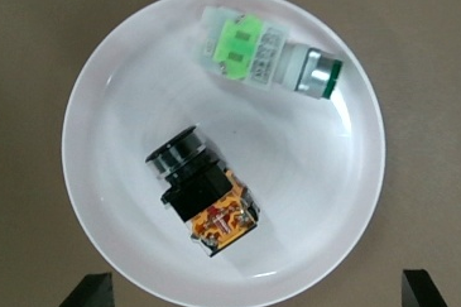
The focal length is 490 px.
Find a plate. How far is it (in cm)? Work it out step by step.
Location: (307, 156)
Edge pixels: (62, 149), (384, 149)
Apparent span = 384 - 62 = 322 px
Physical span: about 18.5 cm
Distance = focal length * physical span / apparent span = 490 * 18.5 / 322 = 28.2 cm
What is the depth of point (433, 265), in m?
0.30
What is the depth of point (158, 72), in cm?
29.2
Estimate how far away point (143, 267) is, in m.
0.29
